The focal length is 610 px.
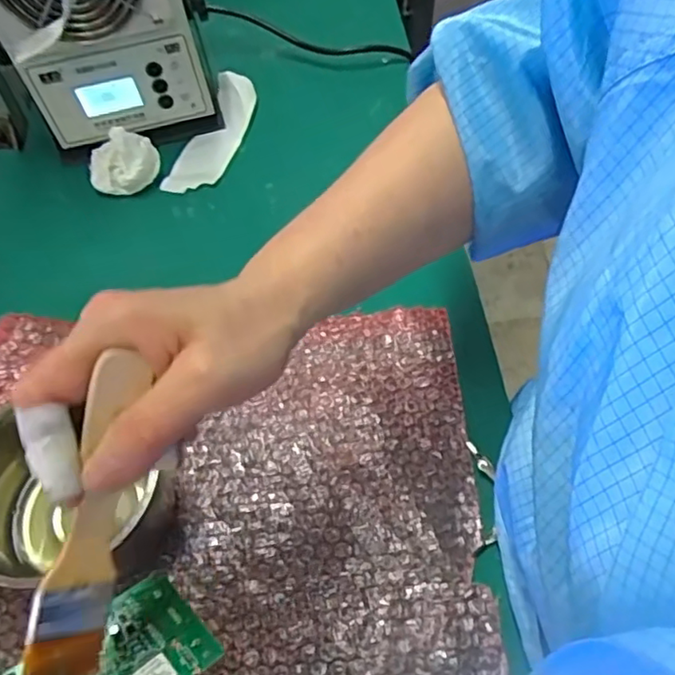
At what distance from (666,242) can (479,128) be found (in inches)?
5.73

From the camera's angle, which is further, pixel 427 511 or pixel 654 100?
pixel 427 511

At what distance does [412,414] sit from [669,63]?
0.279 metres

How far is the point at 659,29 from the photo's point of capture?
0.668 feet

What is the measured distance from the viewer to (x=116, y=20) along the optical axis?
1.685ft

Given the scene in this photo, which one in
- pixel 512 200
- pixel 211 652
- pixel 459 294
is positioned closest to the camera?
pixel 211 652

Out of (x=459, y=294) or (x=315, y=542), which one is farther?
(x=459, y=294)

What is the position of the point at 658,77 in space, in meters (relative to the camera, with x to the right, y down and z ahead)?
(0.109, -0.088, 0.207)

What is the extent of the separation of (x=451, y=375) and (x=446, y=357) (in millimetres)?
15

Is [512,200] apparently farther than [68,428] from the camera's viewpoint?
Yes

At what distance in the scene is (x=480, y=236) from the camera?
13.23 inches

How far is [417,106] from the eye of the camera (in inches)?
12.78

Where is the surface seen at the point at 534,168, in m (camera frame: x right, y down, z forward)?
(0.097, -0.083, 0.302)

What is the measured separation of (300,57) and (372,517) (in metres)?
0.523

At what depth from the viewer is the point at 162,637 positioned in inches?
10.98

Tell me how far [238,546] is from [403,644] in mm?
121

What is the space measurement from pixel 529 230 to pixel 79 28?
1.327 ft

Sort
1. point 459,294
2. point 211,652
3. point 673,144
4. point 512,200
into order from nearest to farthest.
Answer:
point 673,144, point 211,652, point 512,200, point 459,294

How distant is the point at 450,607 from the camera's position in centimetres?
36.0

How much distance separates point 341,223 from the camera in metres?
0.279

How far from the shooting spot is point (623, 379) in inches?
7.16

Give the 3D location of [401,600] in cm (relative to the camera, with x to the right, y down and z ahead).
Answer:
(4.0, 16.2, 36.5)

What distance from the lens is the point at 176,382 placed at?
0.218m
